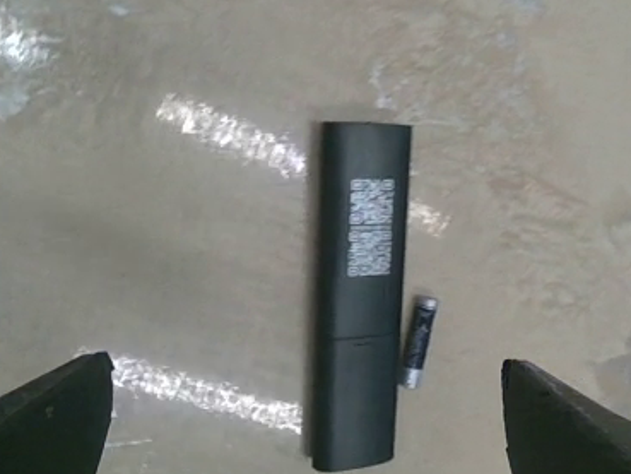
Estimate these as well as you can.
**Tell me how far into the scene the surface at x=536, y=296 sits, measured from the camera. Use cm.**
About 33.0 cm

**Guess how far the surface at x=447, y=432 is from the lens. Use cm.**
About 32.5 cm

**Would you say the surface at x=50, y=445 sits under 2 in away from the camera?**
No

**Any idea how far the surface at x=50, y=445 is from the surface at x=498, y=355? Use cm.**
About 25.5 cm

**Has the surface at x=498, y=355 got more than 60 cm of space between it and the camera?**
No

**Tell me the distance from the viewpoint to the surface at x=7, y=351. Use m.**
About 0.250 m

